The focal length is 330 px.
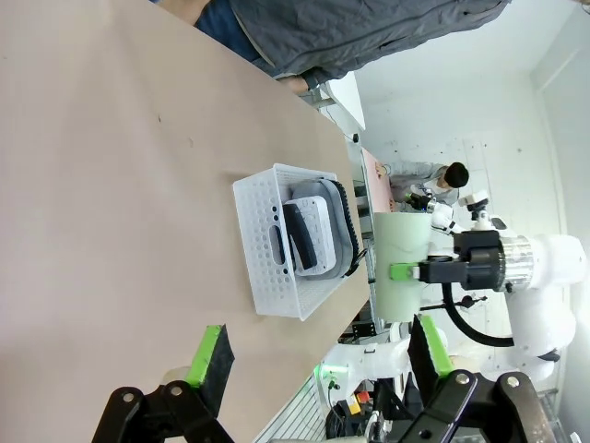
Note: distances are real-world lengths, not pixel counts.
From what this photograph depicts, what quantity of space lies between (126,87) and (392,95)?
3.672 metres

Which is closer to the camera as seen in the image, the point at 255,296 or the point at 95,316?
the point at 95,316

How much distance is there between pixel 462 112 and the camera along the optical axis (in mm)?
3162

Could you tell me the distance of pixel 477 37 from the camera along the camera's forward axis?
227.2 cm

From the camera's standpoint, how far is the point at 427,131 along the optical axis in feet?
10.972

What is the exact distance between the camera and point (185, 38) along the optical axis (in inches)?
15.67

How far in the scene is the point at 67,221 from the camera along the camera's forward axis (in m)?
0.231

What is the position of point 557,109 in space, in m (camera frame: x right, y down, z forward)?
(2.625, -1.172, 2.455)

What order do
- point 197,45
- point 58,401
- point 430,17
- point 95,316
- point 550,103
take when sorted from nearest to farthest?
point 58,401 → point 95,316 → point 197,45 → point 430,17 → point 550,103

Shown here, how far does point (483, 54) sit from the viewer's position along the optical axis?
100.53 inches

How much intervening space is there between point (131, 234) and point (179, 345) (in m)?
0.129

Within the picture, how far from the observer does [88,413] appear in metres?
0.210

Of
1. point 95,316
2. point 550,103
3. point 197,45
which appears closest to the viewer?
point 95,316

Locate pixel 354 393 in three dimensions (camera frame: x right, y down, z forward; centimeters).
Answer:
(21.0, 58.9, 106.9)

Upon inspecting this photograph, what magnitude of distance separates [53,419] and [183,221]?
0.253 m

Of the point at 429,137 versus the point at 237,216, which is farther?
the point at 429,137

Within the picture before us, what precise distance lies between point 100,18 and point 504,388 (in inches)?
16.48

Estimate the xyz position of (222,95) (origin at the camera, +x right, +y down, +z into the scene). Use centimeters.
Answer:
(-11.0, -19.8, 47.2)

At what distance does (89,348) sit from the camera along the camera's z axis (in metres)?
0.230

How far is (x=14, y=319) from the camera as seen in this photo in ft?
0.567

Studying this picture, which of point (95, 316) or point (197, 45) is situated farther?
point (197, 45)

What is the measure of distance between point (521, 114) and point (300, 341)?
3.626m

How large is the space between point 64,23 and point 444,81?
3.779m
